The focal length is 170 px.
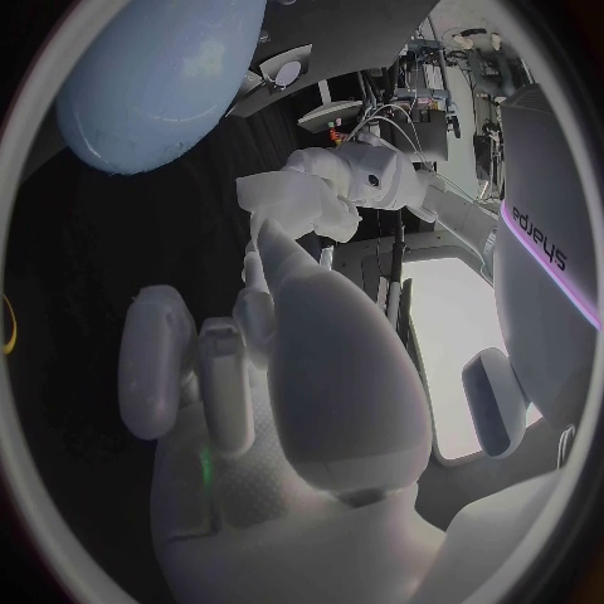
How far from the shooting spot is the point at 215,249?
0.802 m

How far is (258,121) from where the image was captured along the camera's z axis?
120.9cm

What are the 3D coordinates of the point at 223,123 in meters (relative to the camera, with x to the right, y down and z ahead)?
(-0.478, -0.922, 0.798)

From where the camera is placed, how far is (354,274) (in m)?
2.324

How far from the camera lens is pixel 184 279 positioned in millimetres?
618

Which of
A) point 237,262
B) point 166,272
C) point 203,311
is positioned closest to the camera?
point 166,272

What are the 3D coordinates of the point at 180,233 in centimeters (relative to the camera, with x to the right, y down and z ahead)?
(-49.7, -23.4, 59.6)

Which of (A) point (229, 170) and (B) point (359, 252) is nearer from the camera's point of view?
(A) point (229, 170)

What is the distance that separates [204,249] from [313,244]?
204.5 cm

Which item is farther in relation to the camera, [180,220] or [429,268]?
[429,268]

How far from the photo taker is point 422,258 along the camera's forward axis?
6.889ft

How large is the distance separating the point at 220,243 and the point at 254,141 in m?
0.889

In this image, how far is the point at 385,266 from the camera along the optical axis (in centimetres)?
215.2

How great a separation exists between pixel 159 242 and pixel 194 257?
0.596ft

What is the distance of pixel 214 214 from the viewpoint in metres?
0.786

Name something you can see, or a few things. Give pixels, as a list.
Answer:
- mask (269,200)
- balloon (156,76)

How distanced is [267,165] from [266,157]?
0.202 ft

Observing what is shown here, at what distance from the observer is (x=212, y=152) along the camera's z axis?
736 millimetres
